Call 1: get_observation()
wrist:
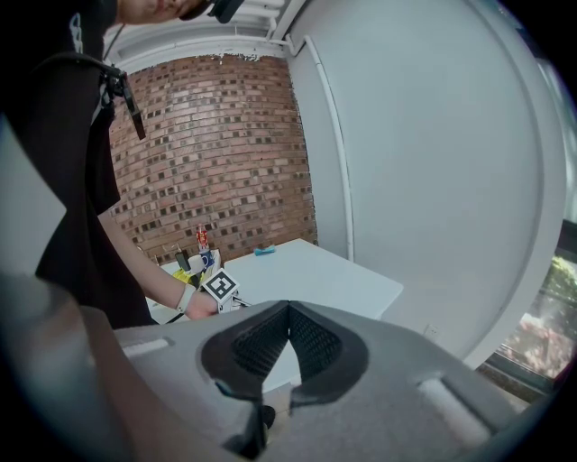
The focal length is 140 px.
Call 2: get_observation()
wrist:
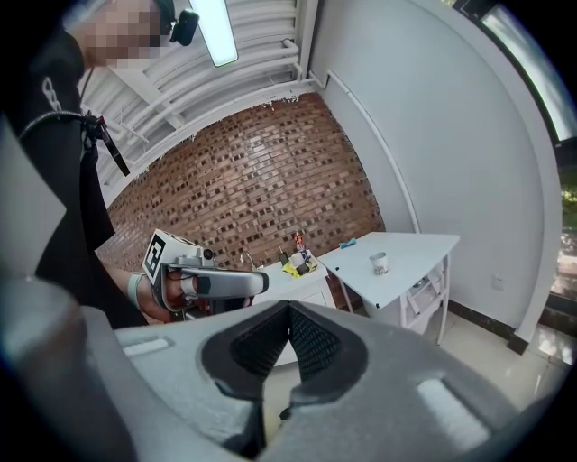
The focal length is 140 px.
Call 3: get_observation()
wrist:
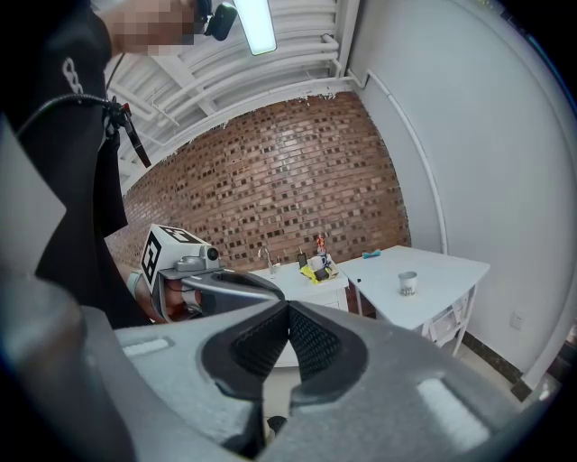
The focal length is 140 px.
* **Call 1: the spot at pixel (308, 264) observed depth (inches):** 27.4
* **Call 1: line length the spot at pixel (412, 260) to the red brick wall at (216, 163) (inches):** 50.0
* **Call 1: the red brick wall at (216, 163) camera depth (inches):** 31.9
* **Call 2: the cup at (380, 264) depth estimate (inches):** 19.5
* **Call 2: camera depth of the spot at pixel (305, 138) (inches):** 48.3
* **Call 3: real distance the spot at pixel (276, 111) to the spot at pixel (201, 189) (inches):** 45.2
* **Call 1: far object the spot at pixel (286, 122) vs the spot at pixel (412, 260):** spot at pixel (286, 122)
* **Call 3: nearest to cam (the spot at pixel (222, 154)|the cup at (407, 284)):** cup at (407, 284)
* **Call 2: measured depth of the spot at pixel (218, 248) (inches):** 47.3
